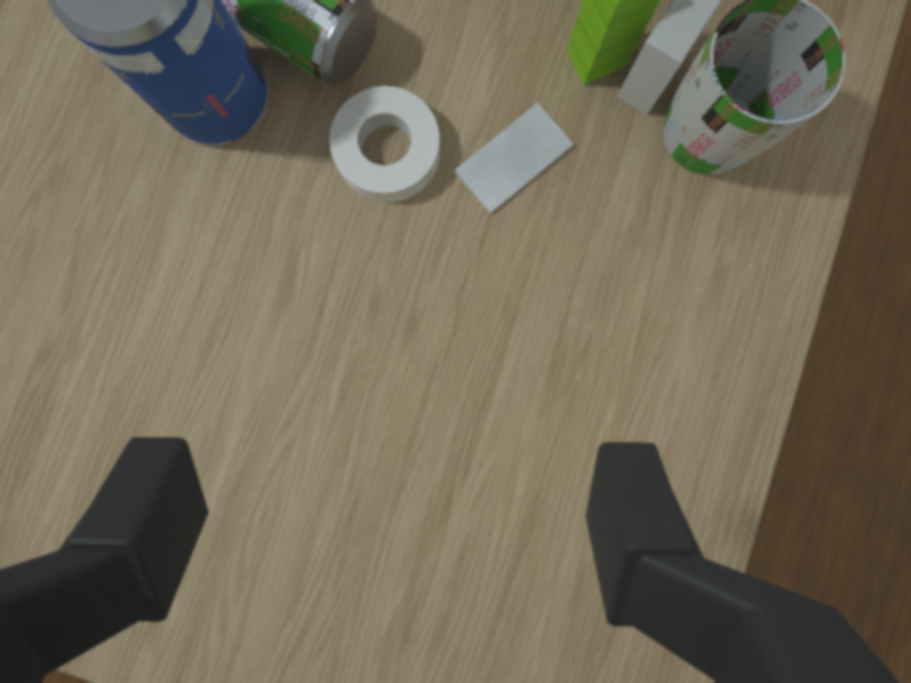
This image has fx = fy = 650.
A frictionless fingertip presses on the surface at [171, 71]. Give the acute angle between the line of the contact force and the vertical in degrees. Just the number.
90
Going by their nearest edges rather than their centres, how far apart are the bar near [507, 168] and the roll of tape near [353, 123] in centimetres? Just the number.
1.1
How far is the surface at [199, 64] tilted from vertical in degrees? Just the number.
0
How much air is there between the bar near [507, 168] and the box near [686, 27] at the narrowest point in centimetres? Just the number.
4.1
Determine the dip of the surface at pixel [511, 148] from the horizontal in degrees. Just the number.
0
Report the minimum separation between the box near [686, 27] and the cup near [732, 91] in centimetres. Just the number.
0.5
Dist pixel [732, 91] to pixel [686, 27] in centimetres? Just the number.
7.4
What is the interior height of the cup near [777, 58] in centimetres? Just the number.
8.2
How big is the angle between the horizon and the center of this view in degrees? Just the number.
85
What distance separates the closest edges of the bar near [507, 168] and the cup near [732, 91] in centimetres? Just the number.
5.5
